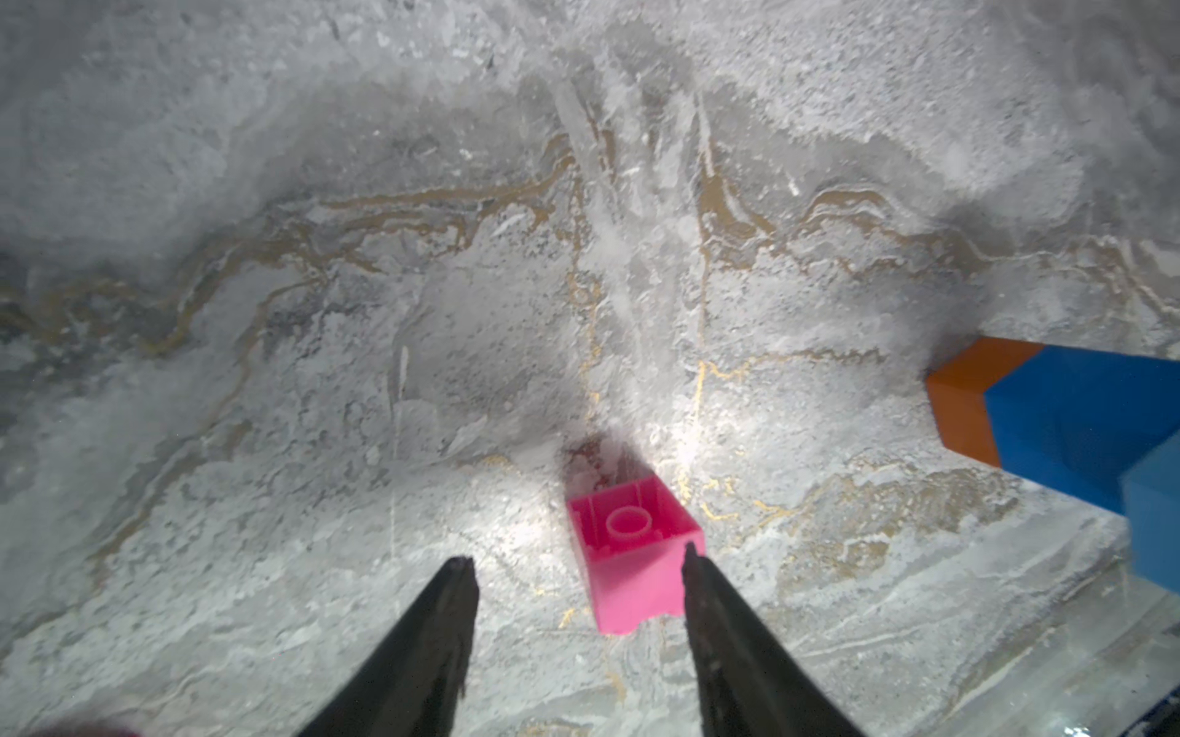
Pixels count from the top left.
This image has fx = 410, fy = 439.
> Camera-to-pink square brick range?
roughly 114 mm
> The pink square brick — how wide is it in reality?
roughly 32 mm
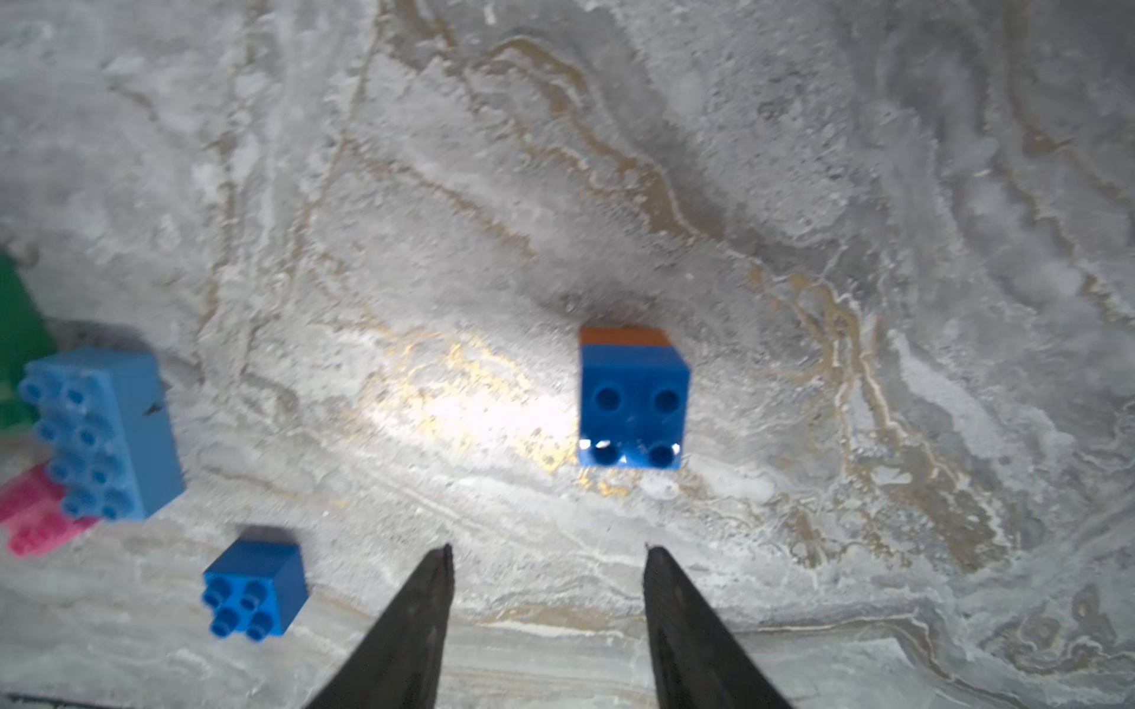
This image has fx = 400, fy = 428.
> Camera-to-blue brick at (636,380) range?
roughly 112 mm
> The blue brick at (636,380) — how wide is it in reality?
roughly 30 mm
